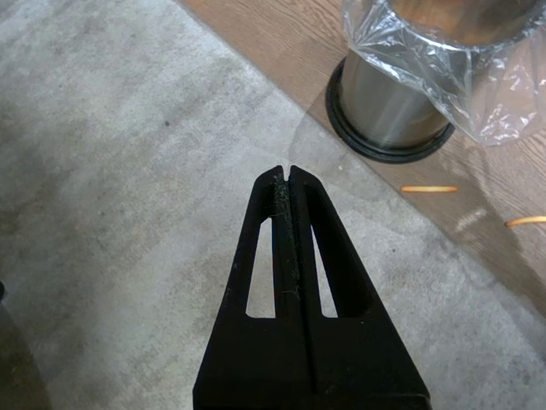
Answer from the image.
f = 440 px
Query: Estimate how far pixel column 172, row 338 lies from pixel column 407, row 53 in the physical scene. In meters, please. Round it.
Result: ~0.53m
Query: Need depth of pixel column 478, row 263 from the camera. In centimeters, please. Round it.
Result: ~74cm
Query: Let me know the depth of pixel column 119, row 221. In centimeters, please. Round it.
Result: ~75cm
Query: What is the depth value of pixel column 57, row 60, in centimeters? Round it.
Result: ~84cm
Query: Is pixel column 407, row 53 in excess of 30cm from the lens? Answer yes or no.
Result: yes
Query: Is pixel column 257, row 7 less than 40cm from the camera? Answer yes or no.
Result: no
